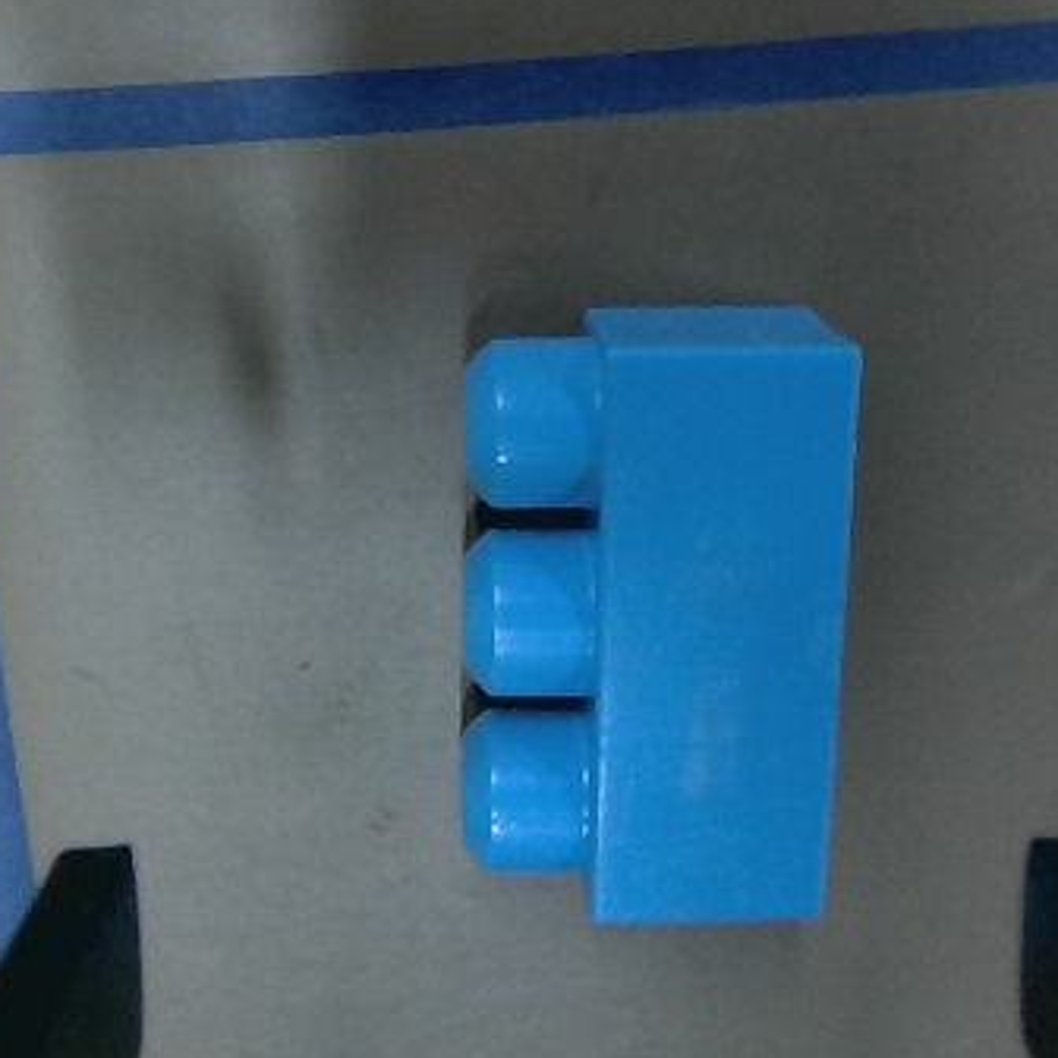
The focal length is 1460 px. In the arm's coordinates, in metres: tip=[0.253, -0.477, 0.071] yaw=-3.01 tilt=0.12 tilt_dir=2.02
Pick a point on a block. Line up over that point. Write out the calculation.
Block: at (650, 640)
Going straight down, the gripper lands at: (552, 686)
Error right in the picture ≈ 0.012 m
Error up in the picture ≈ 0.009 m
Picture right, in the arm's axes = (cos(yaw), sin(yaw)) = (cos(-3.01), sin(-3.01)) = (-0.991, -0.131)
Picture up, in the arm's axes = (-sin(yaw), cos(yaw)) = (0.131, -0.991)
Move = error right × picture right + error up × picture up = 0.012 × (-0.991, -0.131) + 0.009 × (0.131, -0.991) = (-0.011, -0.010) m
New position = tip + move = (0.253, -0.477) + (-0.011, -0.010) = (0.242, -0.487) m
Length of the move = √((-0.011)² + (-0.010)²) = 0.015 m
Already lined up (within 0.02 m)? 0.015 < 0.02, so yes
